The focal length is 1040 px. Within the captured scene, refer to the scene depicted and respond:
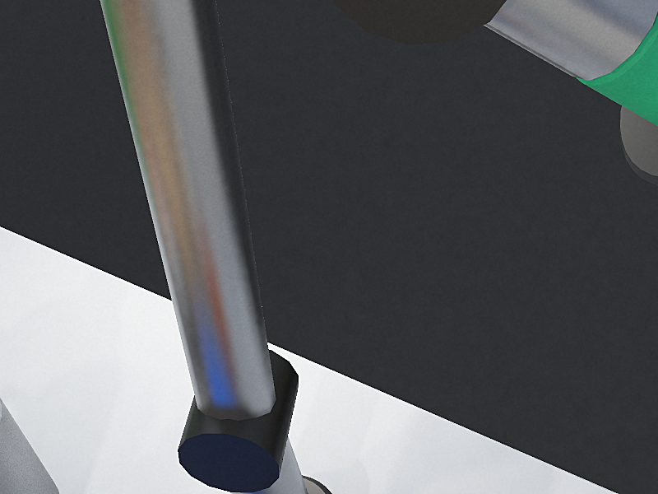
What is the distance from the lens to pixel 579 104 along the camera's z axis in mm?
2069

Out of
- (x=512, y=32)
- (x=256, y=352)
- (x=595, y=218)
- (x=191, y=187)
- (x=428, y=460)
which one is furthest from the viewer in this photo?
(x=595, y=218)

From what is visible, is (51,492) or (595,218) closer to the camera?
(51,492)

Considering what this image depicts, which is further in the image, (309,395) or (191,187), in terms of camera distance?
(309,395)

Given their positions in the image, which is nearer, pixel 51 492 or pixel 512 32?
pixel 512 32

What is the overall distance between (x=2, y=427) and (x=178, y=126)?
1.033ft

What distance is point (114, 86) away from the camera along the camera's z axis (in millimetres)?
2433

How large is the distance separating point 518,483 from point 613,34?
40.5 centimetres

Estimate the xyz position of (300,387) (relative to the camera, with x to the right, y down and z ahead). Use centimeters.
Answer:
(-2.0, 9.8, 72.7)

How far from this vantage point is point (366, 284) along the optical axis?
1814 millimetres

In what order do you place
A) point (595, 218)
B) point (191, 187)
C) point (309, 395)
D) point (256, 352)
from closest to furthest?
point (191, 187)
point (256, 352)
point (309, 395)
point (595, 218)

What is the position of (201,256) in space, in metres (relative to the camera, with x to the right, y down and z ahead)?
(-0.053, 0.004, 0.432)

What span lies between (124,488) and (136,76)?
1.296ft

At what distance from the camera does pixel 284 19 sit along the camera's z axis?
2514 mm

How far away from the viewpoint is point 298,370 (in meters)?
0.739

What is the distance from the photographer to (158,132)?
0.387 meters

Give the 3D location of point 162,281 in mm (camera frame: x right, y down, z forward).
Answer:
(-307, 63, 1917)

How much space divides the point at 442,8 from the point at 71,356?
583 mm

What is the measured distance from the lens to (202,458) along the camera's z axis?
1.719ft

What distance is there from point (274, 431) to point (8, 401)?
326mm

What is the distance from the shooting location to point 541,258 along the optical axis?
1.782 m

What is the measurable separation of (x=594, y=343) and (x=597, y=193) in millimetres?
356

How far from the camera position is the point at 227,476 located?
532 millimetres
